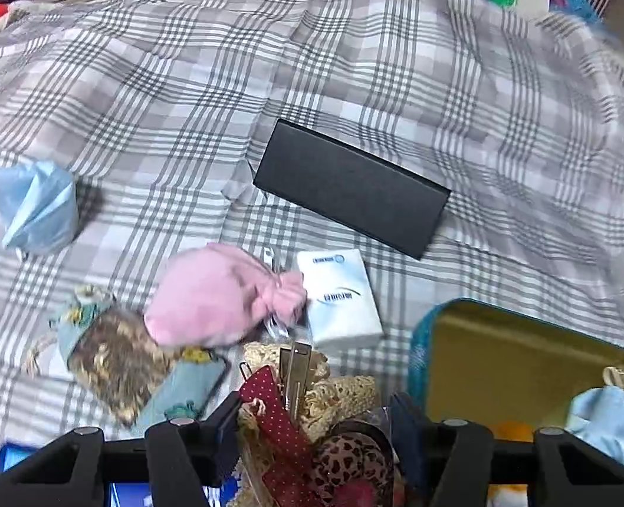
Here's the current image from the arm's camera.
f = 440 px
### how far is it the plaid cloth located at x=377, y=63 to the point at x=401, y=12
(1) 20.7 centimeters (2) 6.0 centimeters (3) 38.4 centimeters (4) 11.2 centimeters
4

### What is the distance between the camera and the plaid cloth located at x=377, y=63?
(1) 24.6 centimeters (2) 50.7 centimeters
2

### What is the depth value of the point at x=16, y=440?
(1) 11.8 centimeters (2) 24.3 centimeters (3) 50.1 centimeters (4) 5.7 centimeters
2

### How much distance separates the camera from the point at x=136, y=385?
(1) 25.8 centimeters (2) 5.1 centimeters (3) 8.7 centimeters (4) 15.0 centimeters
1

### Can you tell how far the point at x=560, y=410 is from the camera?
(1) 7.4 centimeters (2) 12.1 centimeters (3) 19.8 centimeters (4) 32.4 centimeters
4

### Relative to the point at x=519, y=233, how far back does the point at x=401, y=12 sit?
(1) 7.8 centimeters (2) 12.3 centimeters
1

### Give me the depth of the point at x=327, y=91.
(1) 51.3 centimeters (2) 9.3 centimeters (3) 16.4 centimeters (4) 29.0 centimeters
1

